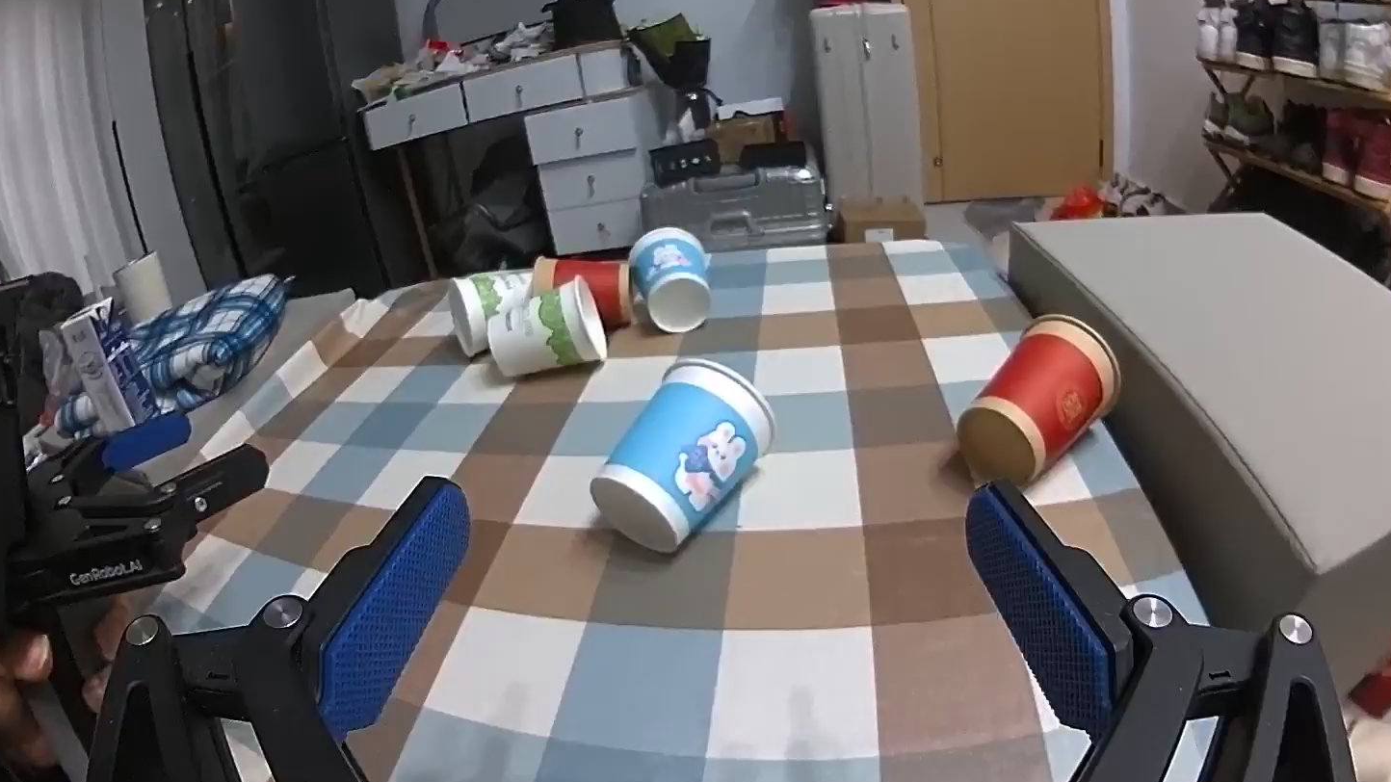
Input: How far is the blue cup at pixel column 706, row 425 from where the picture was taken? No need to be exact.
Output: 29 centimeters
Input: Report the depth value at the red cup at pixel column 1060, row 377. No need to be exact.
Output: 27 centimeters
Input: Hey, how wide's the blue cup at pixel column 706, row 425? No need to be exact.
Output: 6 centimeters
